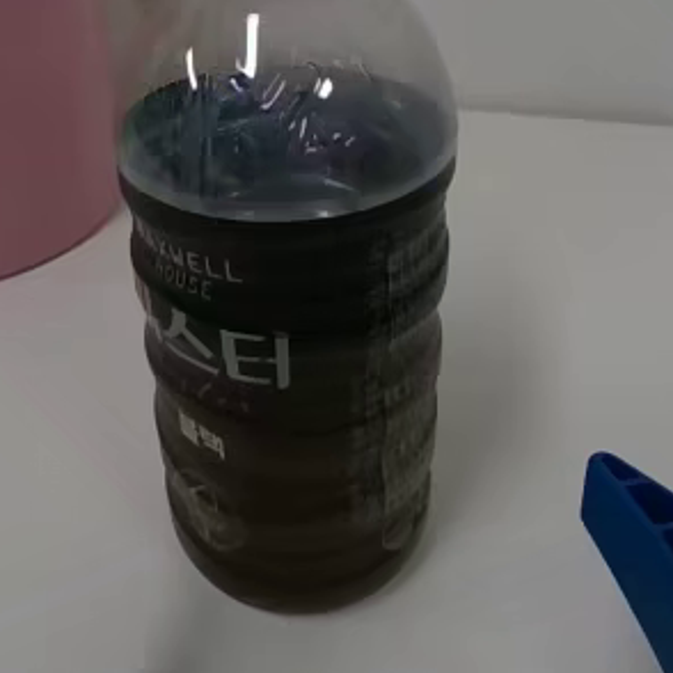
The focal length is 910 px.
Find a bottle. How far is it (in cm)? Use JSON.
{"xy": [287, 232], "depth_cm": 15.8}
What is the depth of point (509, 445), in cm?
26.5
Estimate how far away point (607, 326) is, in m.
0.309
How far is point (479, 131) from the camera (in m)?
0.435
